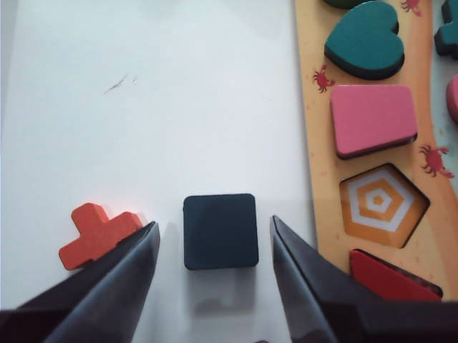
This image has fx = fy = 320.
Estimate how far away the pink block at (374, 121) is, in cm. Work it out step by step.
True size: about 3.2 cm
Edge pixels: (370, 85), (378, 149)
Apparent size = sqrt((378 - 370)^2 + (149 - 85)^2) = 64 px
Depth = focal length * true size / apparent size = 320 * 3.2 / 64 = 16.0 cm
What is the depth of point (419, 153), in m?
0.153
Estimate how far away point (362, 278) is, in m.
0.144
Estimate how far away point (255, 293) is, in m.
0.160
